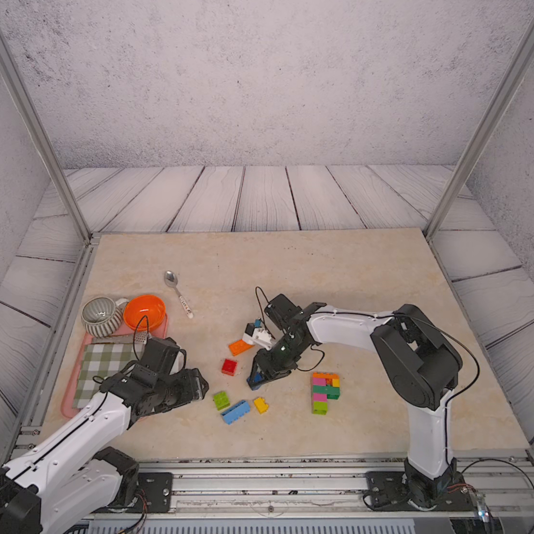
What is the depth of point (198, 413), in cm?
85.7
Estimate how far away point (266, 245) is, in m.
1.21
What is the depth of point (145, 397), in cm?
61.1
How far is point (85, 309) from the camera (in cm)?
96.9
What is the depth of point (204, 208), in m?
1.20
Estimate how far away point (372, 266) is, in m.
1.15
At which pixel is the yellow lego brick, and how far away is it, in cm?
(260, 405), 85.8 cm
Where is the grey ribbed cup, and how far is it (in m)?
(102, 317), 1.018 m
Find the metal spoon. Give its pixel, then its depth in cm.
(170, 276), 109.9 cm
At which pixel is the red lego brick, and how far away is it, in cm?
(229, 366), 91.3 cm
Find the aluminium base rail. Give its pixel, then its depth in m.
(269, 482), 0.768 m
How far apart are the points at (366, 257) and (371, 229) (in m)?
0.14
